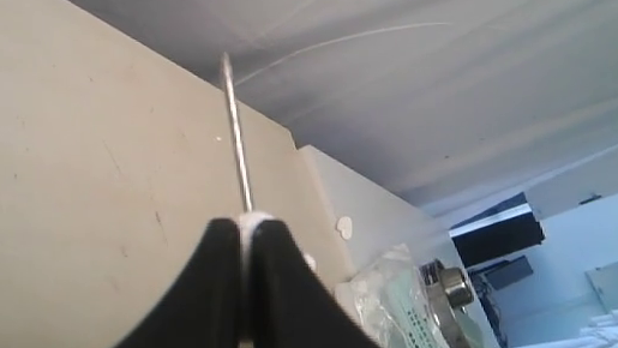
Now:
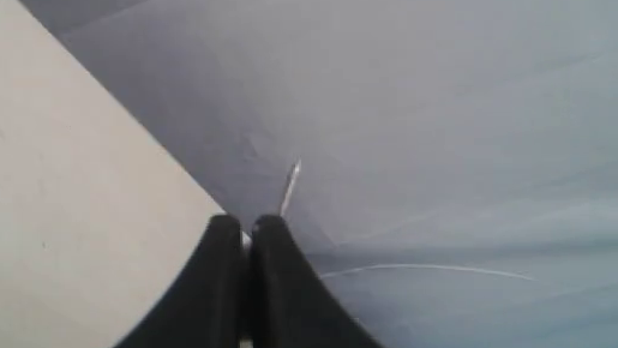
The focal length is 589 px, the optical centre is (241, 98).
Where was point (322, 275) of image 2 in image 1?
[250, 74]
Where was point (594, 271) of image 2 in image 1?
[496, 1]
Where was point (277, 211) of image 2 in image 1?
[182, 23]
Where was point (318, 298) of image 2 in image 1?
on the gripper
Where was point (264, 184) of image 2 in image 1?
out of view
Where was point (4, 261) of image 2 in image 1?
out of view
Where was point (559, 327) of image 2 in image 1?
[474, 62]
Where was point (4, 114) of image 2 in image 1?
out of view
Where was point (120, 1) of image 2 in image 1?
out of view
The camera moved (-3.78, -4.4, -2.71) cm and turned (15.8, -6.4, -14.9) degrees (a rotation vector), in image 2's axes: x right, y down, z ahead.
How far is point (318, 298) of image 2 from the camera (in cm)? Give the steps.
In image 1: it moves with the camera, so can't triangulate
Estimated depth ≈ 8.5 cm
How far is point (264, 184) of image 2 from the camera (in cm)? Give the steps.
In image 1: out of view, so can't triangulate
Estimated depth ≈ 73.1 cm
